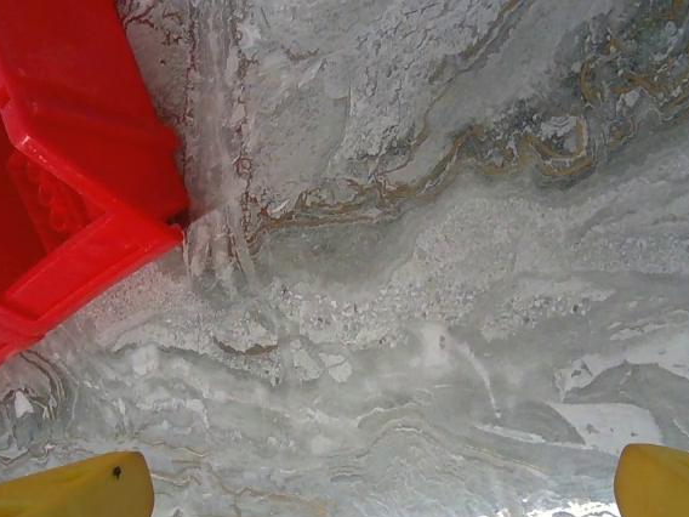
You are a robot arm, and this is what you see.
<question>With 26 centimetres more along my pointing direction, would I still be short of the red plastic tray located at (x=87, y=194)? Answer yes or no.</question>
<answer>no</answer>
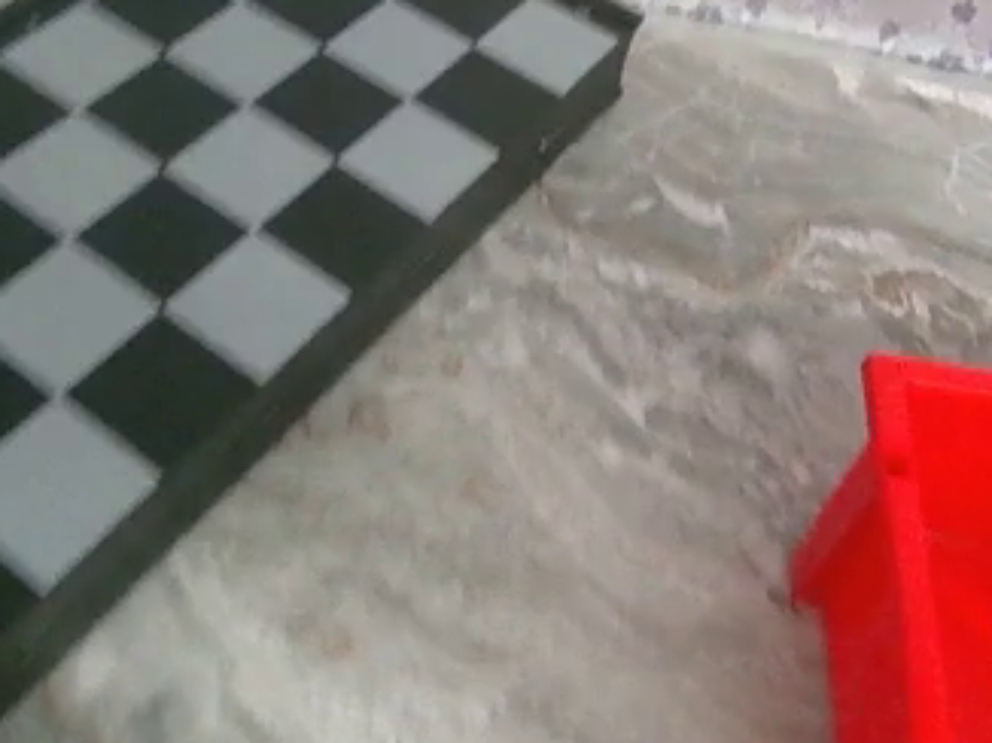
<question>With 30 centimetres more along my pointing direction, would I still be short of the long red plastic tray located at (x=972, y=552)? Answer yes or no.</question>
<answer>no</answer>
